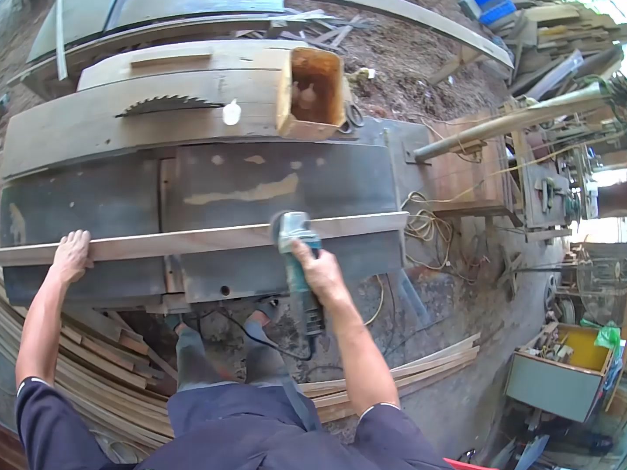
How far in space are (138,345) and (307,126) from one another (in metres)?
1.287

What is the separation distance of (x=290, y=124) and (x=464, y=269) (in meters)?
1.904

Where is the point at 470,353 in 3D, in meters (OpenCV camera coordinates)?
(1.336, 1.029, 1.861)

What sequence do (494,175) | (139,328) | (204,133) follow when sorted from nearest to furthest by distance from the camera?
(204,133), (139,328), (494,175)

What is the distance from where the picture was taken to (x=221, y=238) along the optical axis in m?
0.567

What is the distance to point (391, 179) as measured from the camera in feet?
2.444

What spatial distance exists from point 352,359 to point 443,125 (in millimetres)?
1870

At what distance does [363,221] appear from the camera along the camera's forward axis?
0.705 metres

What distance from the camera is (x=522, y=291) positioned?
2.255 meters

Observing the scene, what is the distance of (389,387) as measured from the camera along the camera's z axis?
39.5cm

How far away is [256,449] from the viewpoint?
23.3 cm

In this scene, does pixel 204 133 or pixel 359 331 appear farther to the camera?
pixel 204 133

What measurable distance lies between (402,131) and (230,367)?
6.149 ft

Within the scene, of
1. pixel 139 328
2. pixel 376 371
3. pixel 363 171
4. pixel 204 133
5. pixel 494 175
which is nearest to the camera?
pixel 376 371

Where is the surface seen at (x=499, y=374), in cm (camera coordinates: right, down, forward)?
(198.5, 152.3, 209.0)

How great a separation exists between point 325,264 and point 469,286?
6.326 ft

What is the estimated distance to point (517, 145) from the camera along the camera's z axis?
4.072 ft

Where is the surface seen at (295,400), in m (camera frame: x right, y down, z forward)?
(-0.038, 0.345, 0.480)

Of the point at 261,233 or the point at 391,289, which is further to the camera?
the point at 391,289

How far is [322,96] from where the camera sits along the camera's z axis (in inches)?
23.06

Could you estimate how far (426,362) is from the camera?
1725 millimetres

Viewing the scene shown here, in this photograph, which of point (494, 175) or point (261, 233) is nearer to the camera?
point (261, 233)

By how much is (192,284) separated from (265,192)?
0.274m
